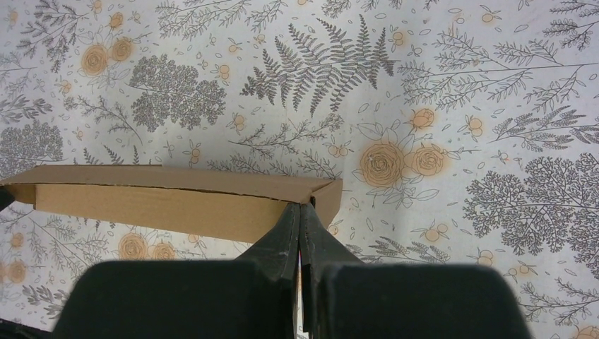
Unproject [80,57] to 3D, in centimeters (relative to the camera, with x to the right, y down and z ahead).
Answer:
(-27.8, -14.5, 37.9)

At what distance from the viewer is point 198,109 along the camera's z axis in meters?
0.34

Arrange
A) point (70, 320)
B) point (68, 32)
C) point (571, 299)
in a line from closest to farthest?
point (70, 320) → point (571, 299) → point (68, 32)

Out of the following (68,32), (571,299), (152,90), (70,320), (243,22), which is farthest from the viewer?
(68,32)

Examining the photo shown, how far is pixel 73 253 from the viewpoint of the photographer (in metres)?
0.36

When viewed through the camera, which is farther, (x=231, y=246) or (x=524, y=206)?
(x=231, y=246)

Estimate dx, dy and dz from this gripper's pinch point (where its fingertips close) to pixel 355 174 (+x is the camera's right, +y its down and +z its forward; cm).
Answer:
(5.2, -1.7, 14.4)

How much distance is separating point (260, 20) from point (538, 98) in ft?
0.90

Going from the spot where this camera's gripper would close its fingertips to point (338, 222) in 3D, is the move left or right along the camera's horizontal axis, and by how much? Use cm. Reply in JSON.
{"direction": "right", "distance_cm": 3.6}

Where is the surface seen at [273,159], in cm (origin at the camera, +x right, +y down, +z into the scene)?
(-2.9, -1.3, 31.3)

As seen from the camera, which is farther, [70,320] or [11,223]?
[11,223]

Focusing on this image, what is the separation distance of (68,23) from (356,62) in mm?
373

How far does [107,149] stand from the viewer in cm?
36.1

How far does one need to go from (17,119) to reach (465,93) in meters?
0.54

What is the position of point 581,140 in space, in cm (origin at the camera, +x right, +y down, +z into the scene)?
(23.3, -2.7, 25.2)

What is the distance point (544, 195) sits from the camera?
0.839 ft

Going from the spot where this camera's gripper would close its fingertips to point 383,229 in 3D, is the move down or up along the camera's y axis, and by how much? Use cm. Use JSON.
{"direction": "down", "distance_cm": 3.4}

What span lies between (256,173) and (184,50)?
0.548 ft

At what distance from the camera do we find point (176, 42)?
1.141ft

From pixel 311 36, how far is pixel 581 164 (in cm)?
26.6

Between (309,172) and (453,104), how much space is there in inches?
5.82

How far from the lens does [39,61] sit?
0.39 m

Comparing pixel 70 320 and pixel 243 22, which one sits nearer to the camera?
pixel 70 320

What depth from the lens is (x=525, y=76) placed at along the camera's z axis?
10.40 inches

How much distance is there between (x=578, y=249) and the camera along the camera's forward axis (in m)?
0.25

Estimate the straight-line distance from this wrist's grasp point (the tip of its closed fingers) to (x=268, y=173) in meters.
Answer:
0.17

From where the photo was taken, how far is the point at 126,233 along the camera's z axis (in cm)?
34.9
